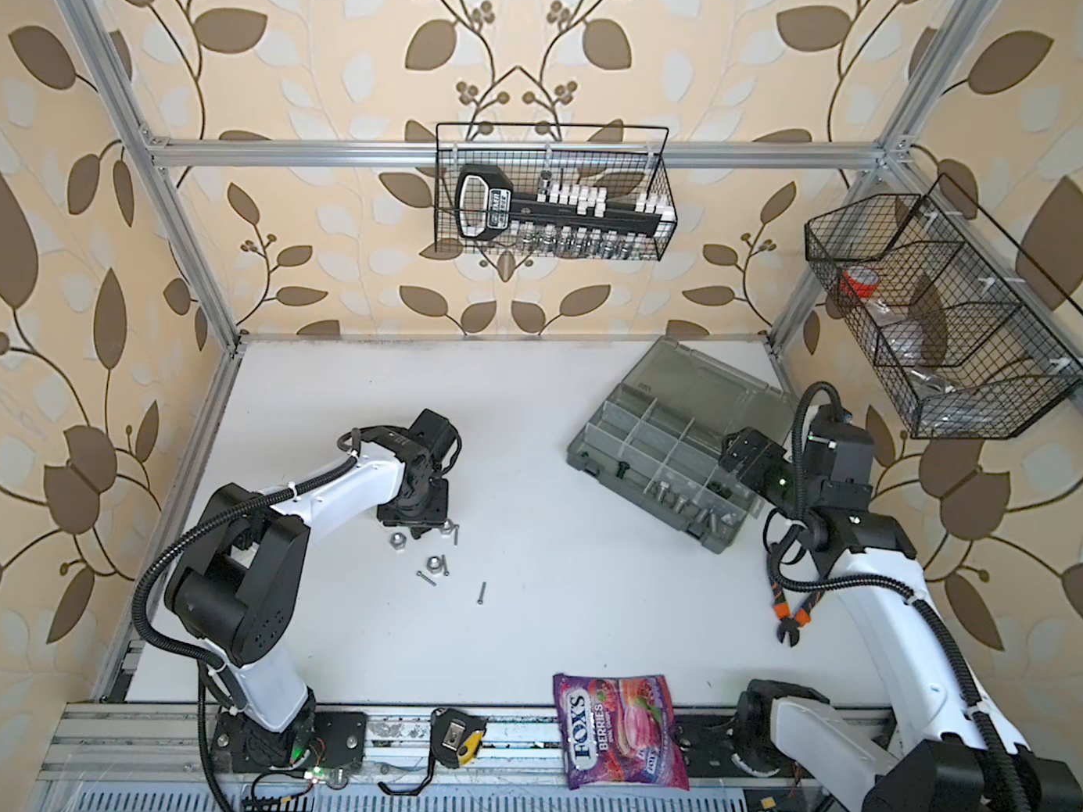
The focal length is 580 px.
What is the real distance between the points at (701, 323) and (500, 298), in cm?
44.0
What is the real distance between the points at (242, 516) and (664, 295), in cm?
95.2
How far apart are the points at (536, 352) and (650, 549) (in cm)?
47.3
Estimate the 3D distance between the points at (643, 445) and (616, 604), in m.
0.302
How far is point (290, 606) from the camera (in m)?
0.501
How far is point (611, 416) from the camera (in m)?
1.072
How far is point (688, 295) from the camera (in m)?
1.180
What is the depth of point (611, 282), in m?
1.159
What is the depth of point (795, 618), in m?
0.852
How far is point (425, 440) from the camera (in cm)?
75.4
